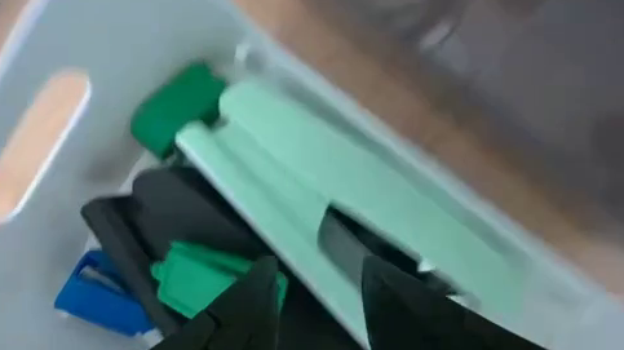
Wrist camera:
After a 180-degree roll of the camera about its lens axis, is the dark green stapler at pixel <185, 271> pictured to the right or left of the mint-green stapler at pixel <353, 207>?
right

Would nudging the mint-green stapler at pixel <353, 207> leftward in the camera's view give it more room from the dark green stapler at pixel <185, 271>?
no

